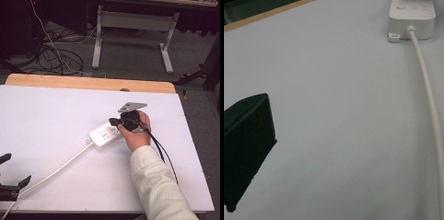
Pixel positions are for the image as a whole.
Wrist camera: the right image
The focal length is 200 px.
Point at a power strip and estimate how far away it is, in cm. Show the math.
Pixel: (412, 16)
Endpoints: (388, 21), (434, 21)
Size in pixels = 434 - 388 = 46 px
Physical size ~ 6.5 cm
Distance from the camera = focal length * physical size / size in pixels = 200 * 6.5 / 46 = 28.3 cm
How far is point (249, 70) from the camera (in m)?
0.283
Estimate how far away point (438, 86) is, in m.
0.229
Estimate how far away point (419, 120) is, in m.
0.196
